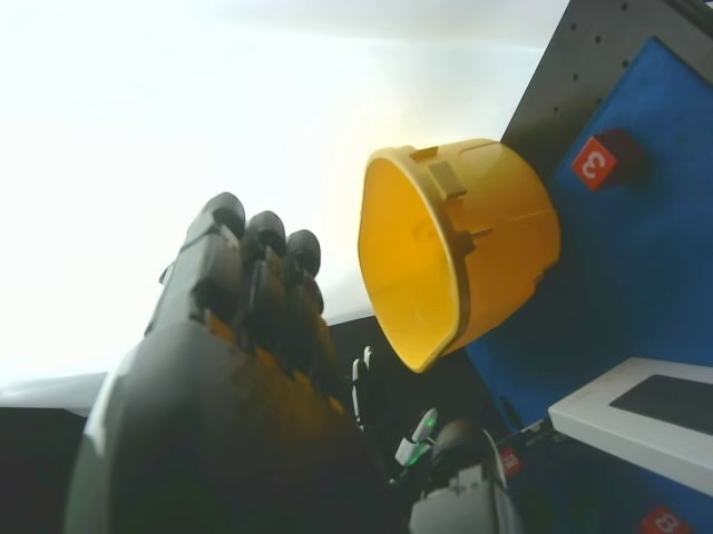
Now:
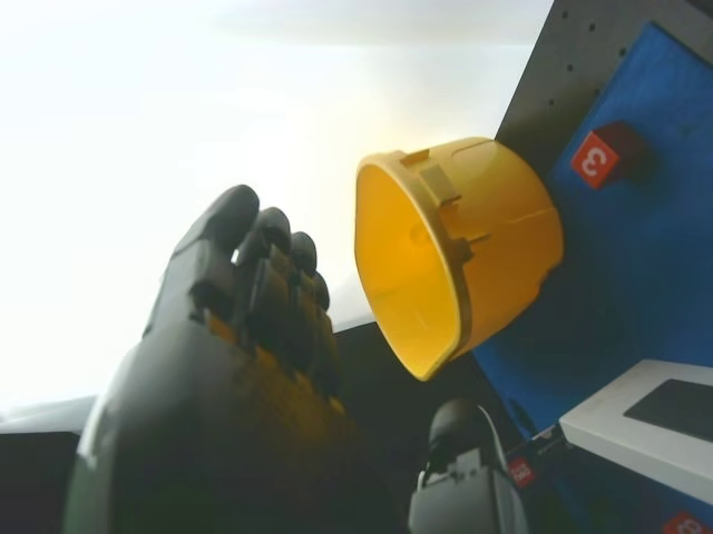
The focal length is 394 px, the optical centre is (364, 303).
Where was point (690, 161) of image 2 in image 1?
[682, 169]
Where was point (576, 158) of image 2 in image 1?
[577, 161]
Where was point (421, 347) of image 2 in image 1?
[418, 341]
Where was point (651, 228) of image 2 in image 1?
[643, 231]
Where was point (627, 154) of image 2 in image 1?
[625, 159]
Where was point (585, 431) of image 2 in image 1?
[573, 418]
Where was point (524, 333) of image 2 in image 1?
[518, 331]
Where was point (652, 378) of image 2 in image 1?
[638, 374]
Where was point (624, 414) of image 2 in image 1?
[610, 404]
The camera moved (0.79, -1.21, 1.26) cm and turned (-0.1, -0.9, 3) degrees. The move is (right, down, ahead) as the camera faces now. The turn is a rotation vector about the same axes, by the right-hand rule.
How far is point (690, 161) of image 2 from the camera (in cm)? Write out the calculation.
In image 1: (682, 169)
Lens distortion: too large to triangulate
Depth by eye ≈ 22.3 cm
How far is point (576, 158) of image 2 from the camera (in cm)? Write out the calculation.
In image 1: (577, 161)
Lens distortion: too large to triangulate
Depth by eye ≈ 26.0 cm
